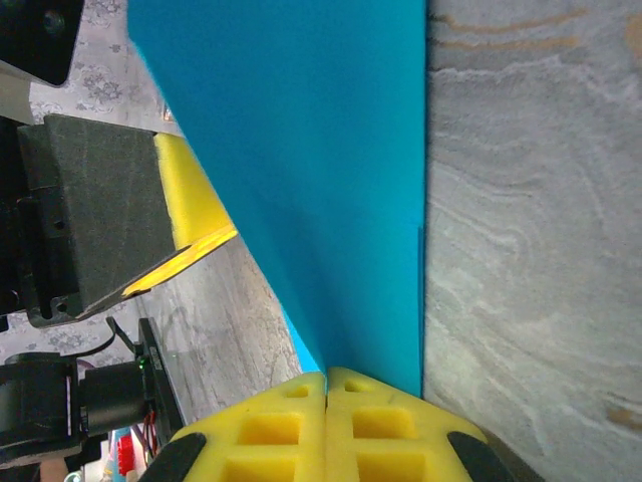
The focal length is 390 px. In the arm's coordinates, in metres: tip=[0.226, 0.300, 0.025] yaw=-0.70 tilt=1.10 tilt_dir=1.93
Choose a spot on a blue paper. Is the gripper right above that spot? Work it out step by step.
Blue paper: at (295, 97)
Going straight down, the gripper lands at: (365, 380)
Offset right in the picture ≈ 0.009 m, ignoring height (the point only appears left of the landing spot because of the viewpoint)
Offset up in the picture ≈ 0.065 m
Picture right, in the arm's axes = (cos(yaw), sin(yaw)) = (cos(-0.70), sin(-0.70)) = (0.765, -0.644)
Picture up, in the arm's axes = (-sin(yaw), cos(yaw)) = (0.644, 0.765)
Move = offset right × picture right + offset up × picture up = 0.009 × (0.765, -0.644) + 0.065 × (0.644, 0.765) = (0.049, 0.044) m
Target = tip + move = (0.226, 0.300) + (0.049, 0.044) = (0.275, 0.344) m
Distance to move = √(0.049² + 0.044²) = 0.066 m
Lined up (within 0.02 m)? 0.066 ≥ 0.02, so no
